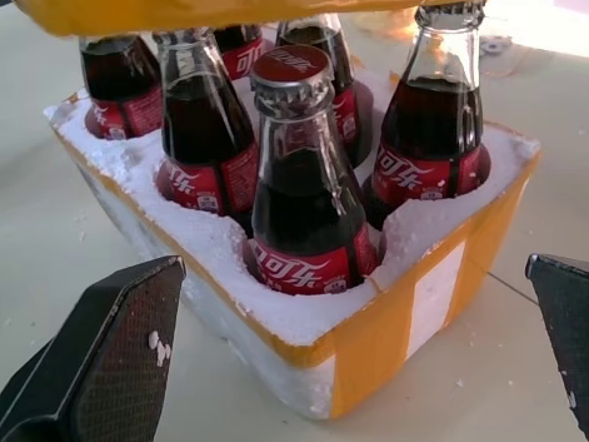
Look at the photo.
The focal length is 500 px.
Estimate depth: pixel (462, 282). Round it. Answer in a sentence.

Pixel (462, 282) appears at a camera distance of 0.26 meters.

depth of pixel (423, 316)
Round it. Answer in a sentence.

The camera is separated from pixel (423, 316) by 0.25 meters.

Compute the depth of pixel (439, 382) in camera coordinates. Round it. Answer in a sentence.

The camera depth at pixel (439, 382) is 0.27 meters.

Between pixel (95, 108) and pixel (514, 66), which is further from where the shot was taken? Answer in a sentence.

Out of pixel (514, 66) and pixel (95, 108), the one further from the camera is pixel (514, 66).

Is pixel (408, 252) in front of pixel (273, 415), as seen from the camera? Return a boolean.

True

